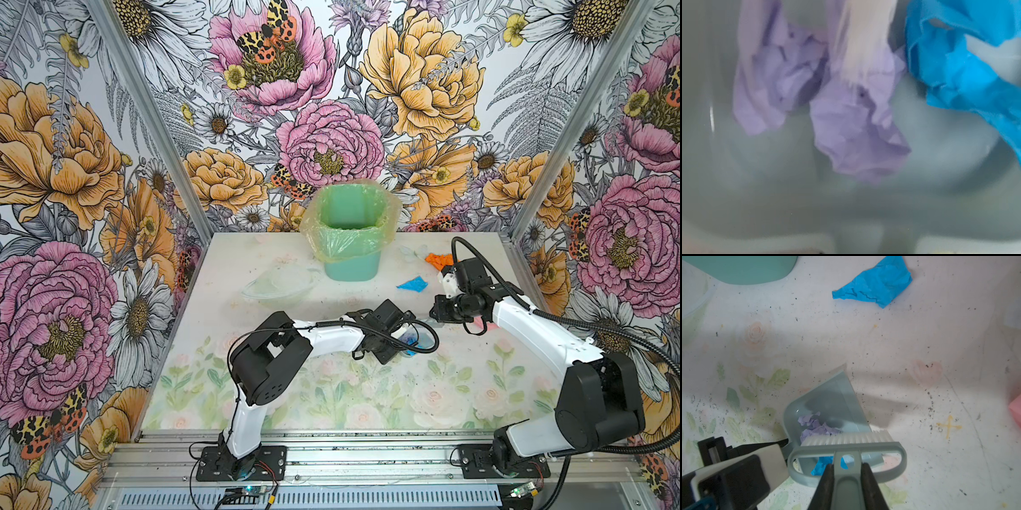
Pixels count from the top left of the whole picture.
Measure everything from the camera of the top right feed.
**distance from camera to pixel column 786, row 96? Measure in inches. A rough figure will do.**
4

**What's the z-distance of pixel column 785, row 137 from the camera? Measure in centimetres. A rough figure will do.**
10

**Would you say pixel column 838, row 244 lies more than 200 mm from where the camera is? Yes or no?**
No

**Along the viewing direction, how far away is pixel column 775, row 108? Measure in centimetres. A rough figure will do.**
10

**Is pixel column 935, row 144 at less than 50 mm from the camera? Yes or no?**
No

